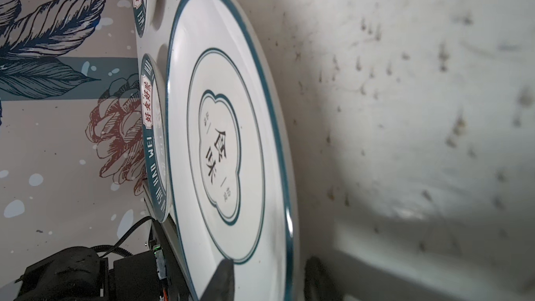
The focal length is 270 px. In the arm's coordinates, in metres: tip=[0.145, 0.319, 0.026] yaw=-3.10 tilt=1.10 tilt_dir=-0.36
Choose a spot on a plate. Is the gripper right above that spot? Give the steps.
Plate: pixel (228, 148)
Going straight down, the gripper lands at: (304, 257)
Error right in the picture ≈ -0.056 m
Error up in the picture ≈ 0.030 m
Picture right, in the arm's axes = (cos(yaw), sin(yaw)) = (cos(-3.10), sin(-3.10)) = (-0.999, -0.042)
Picture up, in the arm's axes = (-sin(yaw), cos(yaw)) = (0.042, -0.999)
Move = error right × picture right + error up × picture up = -0.056 × (-0.999, -0.042) + 0.030 × (0.042, -0.999) = (0.057, -0.028) m
Target = tip + move = (0.145, 0.319) + (0.057, -0.028) = (0.202, 0.291) m
Distance to move = √(0.057² + (-0.028)²) = 0.064 m
Lined up (within 0.02 m)? 0.064 ≥ 0.02, so no
